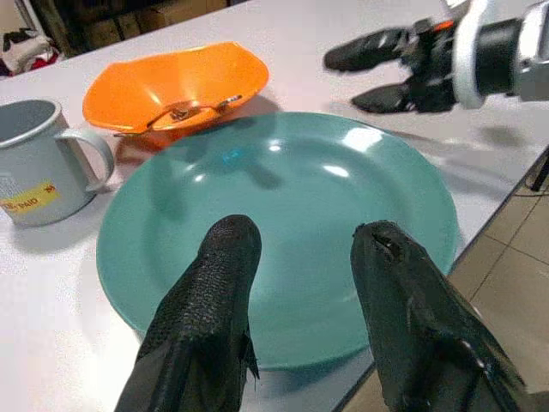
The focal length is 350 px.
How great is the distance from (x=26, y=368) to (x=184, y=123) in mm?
183

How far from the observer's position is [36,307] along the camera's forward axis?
0.725ft

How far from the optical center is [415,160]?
25.2 cm

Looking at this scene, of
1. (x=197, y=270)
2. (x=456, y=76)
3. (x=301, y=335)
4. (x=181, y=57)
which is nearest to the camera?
(x=197, y=270)

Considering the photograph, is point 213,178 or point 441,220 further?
point 213,178

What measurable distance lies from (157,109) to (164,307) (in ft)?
1.15

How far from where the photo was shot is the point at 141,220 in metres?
0.25

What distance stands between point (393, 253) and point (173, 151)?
9.77 inches

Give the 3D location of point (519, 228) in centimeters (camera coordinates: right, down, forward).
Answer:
(70.0, 6.4, 102.2)

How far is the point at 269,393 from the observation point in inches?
6.72

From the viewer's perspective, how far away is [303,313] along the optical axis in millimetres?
194

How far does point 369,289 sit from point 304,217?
0.17 metres

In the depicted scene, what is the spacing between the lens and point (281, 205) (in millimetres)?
264

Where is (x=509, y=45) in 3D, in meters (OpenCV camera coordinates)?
(0.146, -0.102, 0.222)

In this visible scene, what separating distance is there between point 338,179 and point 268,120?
0.08 meters

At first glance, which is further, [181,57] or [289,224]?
[181,57]

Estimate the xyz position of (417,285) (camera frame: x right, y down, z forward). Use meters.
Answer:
(0.026, 0.015, 0.067)

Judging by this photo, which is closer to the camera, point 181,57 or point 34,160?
point 34,160

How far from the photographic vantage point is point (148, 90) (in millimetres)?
378

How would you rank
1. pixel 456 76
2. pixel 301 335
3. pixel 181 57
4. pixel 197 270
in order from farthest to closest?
1. pixel 181 57
2. pixel 456 76
3. pixel 301 335
4. pixel 197 270

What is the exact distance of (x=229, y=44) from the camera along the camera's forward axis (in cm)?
38.1

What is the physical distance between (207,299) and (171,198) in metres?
0.22

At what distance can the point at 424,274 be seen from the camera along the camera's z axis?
0.07 metres
